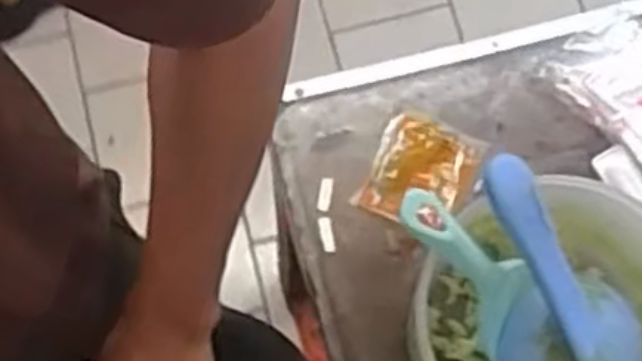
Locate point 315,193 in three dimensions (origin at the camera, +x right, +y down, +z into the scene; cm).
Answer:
(-0.4, 0.9, 71.2)

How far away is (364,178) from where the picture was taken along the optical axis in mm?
720

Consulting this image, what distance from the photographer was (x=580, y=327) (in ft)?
1.935

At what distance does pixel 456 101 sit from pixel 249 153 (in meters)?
0.264

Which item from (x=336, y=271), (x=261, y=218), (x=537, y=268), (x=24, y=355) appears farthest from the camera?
(x=261, y=218)

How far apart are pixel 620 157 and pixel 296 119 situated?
0.773 feet

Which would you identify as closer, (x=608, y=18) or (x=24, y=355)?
(x=24, y=355)

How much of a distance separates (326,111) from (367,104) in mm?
32

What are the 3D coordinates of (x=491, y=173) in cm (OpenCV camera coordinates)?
(9.9, -0.4, 57.8)

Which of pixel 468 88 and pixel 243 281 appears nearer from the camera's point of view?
pixel 468 88

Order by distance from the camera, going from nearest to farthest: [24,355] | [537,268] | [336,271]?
[24,355] → [537,268] → [336,271]

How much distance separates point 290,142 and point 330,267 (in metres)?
0.095

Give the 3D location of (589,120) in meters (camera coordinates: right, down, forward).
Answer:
(0.194, -0.043, 0.723)

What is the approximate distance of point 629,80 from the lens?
28.63 inches

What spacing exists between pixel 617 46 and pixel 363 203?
22.0 cm

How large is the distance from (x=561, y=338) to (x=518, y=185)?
10.2cm

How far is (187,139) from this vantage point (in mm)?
526

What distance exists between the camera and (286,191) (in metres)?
0.716

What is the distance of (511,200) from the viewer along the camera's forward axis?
22.71 inches

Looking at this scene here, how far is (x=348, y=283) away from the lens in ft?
2.329

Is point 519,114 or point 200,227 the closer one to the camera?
point 200,227

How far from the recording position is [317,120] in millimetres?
735

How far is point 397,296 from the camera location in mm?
702
